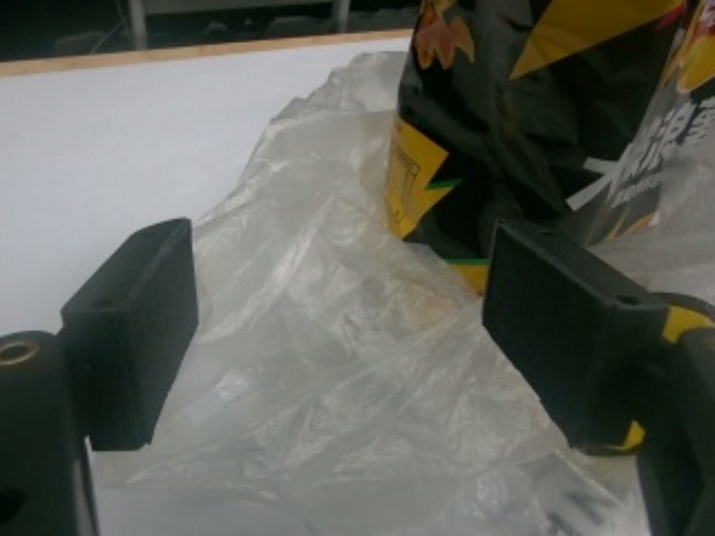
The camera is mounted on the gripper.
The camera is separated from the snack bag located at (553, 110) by 6 inches.
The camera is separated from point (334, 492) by 6 inches.
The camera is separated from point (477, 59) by 7 inches.
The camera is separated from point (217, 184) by 11 inches.
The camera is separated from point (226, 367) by 7 inches.
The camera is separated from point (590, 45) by 6 inches.
